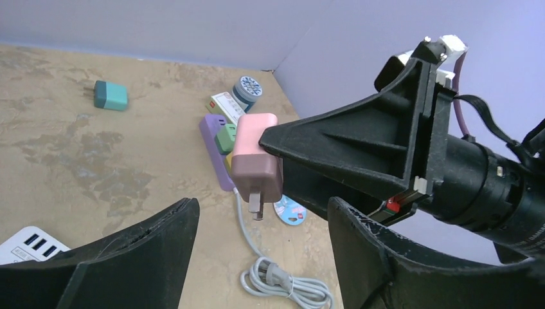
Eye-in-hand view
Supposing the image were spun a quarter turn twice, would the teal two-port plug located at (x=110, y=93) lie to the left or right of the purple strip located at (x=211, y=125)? right
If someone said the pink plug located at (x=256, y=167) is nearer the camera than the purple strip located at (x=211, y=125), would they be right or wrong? right
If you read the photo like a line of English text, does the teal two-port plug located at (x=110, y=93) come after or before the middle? before
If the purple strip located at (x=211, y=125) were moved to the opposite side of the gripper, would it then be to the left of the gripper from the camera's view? no
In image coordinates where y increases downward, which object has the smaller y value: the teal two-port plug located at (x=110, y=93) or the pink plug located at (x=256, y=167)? the teal two-port plug
